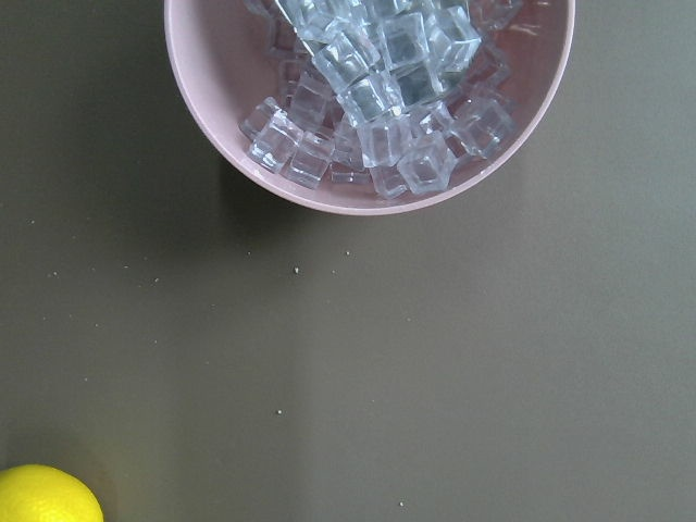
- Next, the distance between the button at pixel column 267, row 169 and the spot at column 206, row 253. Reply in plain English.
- I don't see the button anywhere in the frame.
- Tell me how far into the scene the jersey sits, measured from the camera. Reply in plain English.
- I can't tell, because I don't see any jersey.
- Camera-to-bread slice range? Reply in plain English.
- I can't answer that: there isn't a bread slice in the photo.
